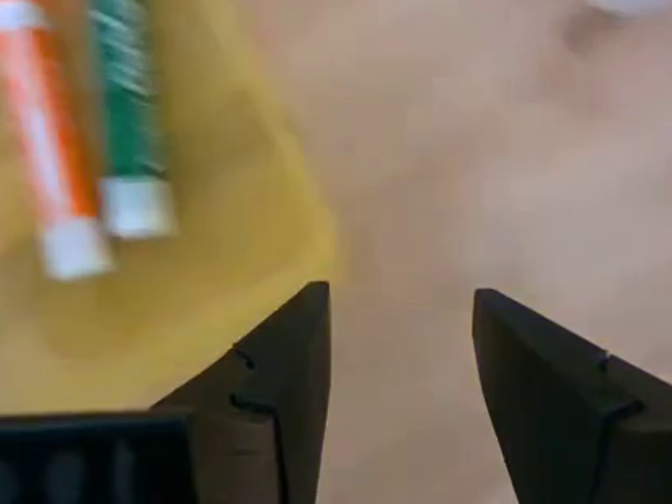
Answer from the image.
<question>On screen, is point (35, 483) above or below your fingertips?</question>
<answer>Below.</answer>
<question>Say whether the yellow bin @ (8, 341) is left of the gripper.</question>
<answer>Yes.</answer>
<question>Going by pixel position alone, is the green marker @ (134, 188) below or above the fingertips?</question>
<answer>Above.</answer>
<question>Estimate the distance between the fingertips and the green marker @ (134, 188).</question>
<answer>Roughly 3.8 inches.</answer>
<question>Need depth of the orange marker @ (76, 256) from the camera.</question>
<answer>Roughly 6.0 inches.</answer>
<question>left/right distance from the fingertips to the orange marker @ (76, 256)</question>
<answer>Left 3.7 inches.</answer>
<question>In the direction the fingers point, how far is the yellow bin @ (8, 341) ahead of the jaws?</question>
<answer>Roughly 2.2 inches.</answer>
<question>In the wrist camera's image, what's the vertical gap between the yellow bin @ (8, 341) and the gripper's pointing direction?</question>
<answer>Down 1.8 inches.</answer>
